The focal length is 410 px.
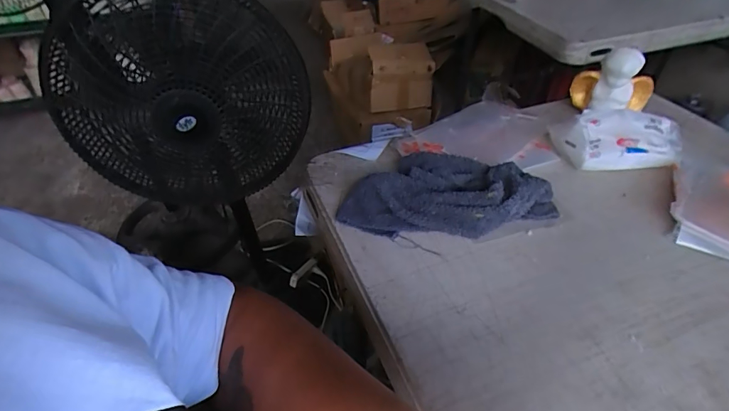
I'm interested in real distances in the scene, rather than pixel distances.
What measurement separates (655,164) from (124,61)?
821 mm

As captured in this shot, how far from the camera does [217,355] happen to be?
277mm

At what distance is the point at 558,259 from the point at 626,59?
315mm

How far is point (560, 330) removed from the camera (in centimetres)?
34.9

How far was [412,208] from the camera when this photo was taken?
1.413 ft

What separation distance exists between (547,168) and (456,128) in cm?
12.6

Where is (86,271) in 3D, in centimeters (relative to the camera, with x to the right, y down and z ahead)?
(-13.8, 3.3, 20.3)

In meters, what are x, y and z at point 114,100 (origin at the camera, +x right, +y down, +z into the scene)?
(-0.399, -0.167, 0.653)

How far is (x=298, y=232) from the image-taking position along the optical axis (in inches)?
20.56

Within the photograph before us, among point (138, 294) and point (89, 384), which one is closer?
point (89, 384)

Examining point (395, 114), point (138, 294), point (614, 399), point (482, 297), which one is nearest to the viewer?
point (138, 294)

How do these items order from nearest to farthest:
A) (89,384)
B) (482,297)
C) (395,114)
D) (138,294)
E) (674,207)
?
(89,384), (138,294), (482,297), (674,207), (395,114)

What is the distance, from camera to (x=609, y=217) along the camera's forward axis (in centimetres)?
45.5

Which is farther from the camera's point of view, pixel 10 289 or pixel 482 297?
pixel 482 297

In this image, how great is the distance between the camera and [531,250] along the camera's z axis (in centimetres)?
41.7

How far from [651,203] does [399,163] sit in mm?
292

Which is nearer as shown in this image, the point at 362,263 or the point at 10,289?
the point at 10,289

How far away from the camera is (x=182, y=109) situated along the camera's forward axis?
674 mm

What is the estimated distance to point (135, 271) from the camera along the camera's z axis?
232mm

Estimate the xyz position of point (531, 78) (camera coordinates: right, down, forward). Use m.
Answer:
(0.546, -0.416, 1.342)

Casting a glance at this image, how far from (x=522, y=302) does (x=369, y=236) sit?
6.28 inches

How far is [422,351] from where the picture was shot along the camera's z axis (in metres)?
0.34

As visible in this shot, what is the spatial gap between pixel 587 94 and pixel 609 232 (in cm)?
25.6
